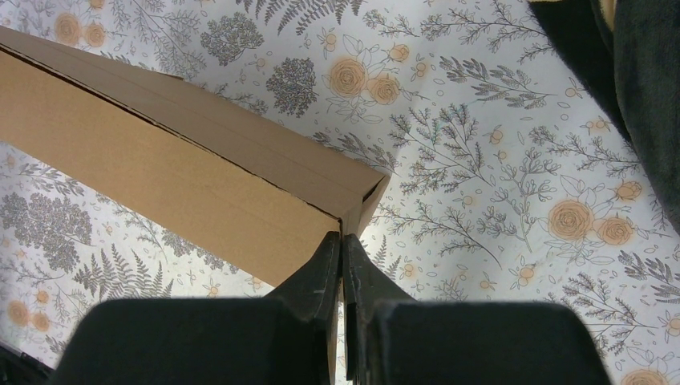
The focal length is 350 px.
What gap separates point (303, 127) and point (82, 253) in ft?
1.16

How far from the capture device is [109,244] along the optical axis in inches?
17.75

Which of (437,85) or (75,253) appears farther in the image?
(75,253)

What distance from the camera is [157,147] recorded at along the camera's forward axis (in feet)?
0.66

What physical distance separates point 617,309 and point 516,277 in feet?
0.32

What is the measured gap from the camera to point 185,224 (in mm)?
209

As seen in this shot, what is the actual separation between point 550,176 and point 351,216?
0.772ft

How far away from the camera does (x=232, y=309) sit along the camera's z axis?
1.29 inches

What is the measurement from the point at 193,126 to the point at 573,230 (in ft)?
1.15

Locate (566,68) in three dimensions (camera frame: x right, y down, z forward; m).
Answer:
(0.208, -0.119, 0.319)

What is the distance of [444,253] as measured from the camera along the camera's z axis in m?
0.36

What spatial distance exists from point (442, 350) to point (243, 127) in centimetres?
28.6

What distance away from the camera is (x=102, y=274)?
460 mm

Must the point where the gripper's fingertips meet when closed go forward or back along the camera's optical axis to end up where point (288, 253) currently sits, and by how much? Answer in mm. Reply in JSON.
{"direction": "forward", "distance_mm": 47}

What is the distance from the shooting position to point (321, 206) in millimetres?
188

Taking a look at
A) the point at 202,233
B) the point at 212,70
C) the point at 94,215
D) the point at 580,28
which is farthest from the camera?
the point at 94,215

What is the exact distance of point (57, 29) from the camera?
1.401 ft

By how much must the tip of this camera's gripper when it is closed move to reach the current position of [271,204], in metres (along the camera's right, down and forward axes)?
(-0.039, -0.014, 0.043)

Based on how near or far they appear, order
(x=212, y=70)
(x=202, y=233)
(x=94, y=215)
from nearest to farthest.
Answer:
(x=202, y=233), (x=212, y=70), (x=94, y=215)

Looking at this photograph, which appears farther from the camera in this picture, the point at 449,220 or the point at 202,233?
the point at 449,220

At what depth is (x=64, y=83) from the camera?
20.8cm

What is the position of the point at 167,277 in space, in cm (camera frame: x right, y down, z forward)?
(-22.3, 10.4, 43.9)

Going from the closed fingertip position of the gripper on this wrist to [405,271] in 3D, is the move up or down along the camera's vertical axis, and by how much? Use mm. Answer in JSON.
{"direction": "down", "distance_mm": 63}

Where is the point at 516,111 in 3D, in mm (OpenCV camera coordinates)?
(167, -82, 332)

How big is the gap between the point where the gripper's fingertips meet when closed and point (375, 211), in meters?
0.23

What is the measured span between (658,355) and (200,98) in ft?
1.65

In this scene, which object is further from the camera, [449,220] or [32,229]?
[32,229]
